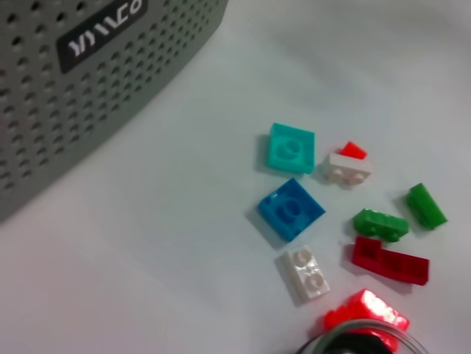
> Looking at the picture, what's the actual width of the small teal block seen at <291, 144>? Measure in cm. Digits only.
3
